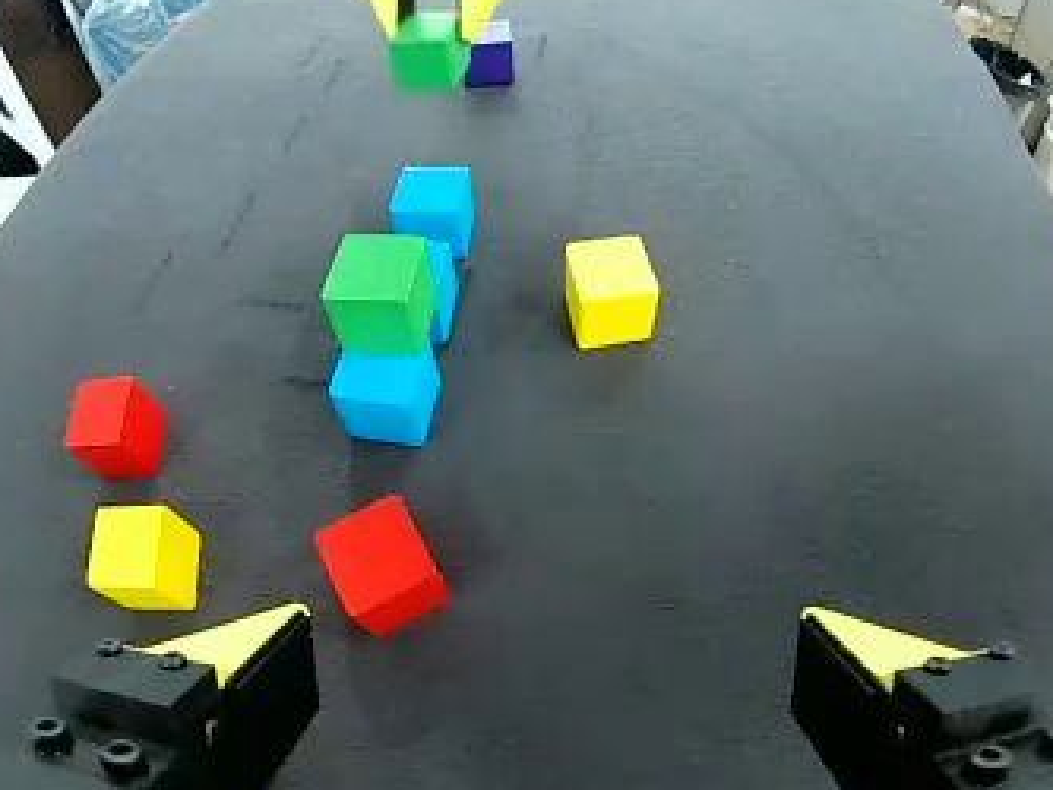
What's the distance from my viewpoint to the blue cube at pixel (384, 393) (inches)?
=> 8.6
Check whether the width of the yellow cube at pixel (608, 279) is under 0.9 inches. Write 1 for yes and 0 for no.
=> 0
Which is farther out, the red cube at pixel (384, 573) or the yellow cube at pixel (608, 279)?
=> yellow cube
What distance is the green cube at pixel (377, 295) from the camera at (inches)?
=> 8.1
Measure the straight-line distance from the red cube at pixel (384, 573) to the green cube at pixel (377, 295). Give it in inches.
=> 3.4
